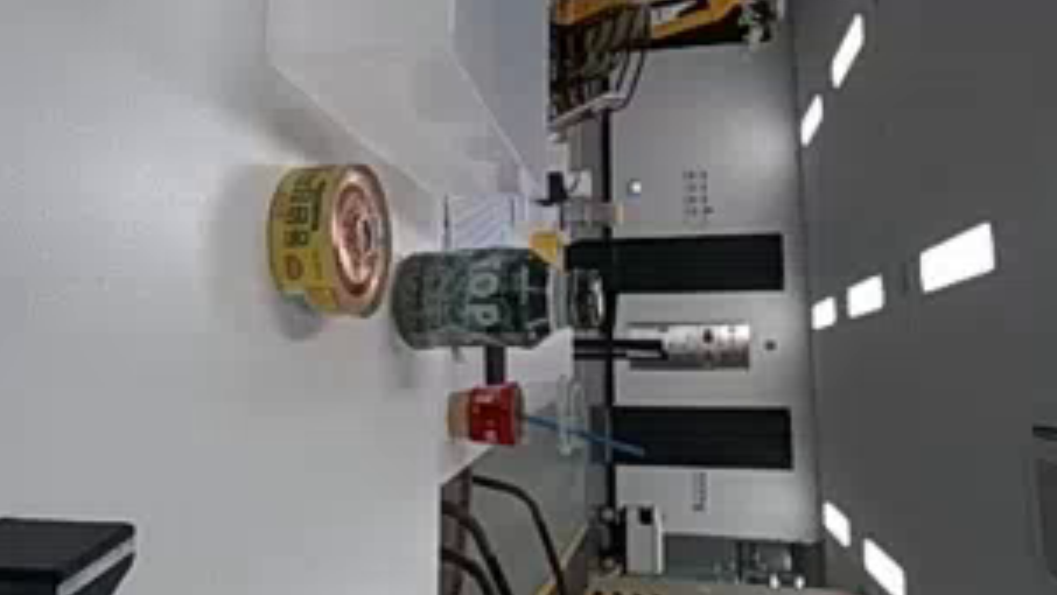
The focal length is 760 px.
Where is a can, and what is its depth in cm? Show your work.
Position in the image: (330, 204)
Opposite edges: (330, 166), (330, 313)
Size in the image = 313 − 166 = 147 px
Physical size ≈ 6.8 cm
Distance = focal length × physical size ÷ size in the image = 760 × 6.8 ÷ 147 = 35.2 cm
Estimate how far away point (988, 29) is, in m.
4.310
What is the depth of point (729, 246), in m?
9.011
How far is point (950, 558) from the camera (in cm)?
488.0
